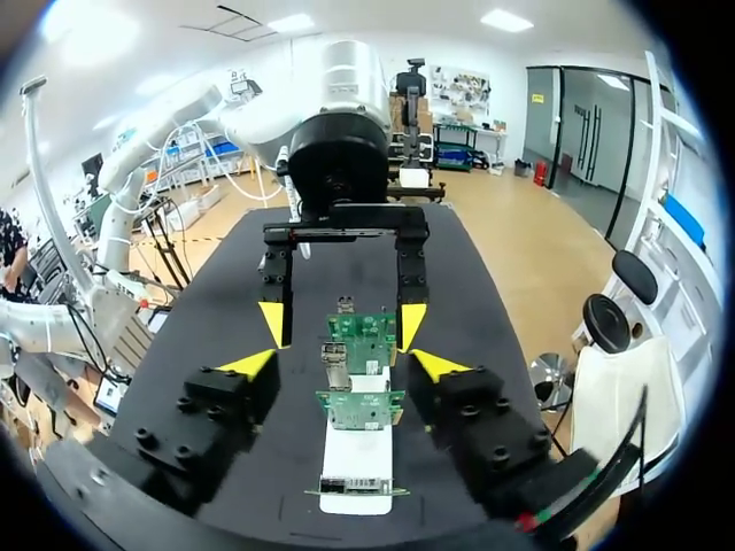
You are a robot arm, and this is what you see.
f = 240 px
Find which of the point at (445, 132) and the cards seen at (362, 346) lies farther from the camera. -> The point at (445, 132)
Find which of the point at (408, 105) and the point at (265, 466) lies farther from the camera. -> The point at (408, 105)
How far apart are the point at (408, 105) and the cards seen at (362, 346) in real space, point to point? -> Roughly 227 centimeters
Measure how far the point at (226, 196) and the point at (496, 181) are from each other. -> Roughly 404 centimeters
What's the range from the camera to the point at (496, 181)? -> Roughly 298 centimeters
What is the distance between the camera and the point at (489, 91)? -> Roughly 277 centimeters
